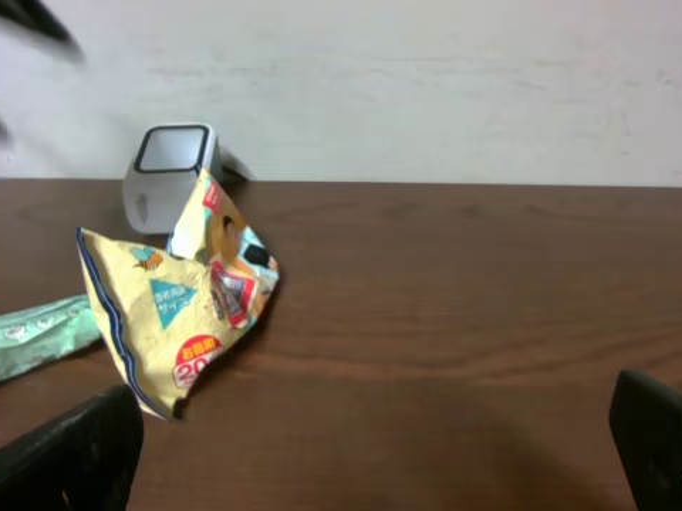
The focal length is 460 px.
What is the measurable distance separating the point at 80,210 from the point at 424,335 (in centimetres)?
44.1

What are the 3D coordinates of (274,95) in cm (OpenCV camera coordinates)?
(-7.8, -19.1, 55.5)

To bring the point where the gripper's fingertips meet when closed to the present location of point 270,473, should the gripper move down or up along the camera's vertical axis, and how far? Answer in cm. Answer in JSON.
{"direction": "down", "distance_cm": 8.8}

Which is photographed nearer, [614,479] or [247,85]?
[614,479]

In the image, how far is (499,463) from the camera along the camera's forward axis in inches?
10.13

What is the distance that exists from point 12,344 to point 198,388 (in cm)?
12.5

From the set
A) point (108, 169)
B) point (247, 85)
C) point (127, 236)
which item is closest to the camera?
point (127, 236)

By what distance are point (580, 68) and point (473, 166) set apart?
0.159 meters

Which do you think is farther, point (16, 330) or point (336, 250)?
point (336, 250)

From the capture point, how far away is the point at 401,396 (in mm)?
303

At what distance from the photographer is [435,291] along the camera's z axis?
1.301ft

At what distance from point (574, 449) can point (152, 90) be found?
0.570 meters

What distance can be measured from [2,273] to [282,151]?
1.050 ft

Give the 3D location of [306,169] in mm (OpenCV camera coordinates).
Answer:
(-44, -112, 602)

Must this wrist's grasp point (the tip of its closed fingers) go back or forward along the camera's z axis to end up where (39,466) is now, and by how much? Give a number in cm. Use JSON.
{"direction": "back", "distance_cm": 2.6}

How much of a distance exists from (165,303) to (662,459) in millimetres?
253

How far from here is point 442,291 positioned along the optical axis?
0.396 meters

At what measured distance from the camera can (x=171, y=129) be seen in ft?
1.747

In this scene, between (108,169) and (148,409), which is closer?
(148,409)

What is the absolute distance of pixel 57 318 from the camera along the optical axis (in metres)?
0.333

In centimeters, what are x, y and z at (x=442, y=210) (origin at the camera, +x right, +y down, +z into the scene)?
(11.8, -5.2, 52.5)

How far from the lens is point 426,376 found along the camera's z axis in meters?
0.316

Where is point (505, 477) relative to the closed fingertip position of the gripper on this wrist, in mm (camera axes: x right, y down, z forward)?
(86, 89, 156)

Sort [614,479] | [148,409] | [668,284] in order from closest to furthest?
[614,479], [148,409], [668,284]

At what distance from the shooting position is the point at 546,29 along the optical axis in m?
0.481

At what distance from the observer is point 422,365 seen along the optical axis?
0.326 meters

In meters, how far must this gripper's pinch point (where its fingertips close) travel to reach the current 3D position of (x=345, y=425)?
0.204
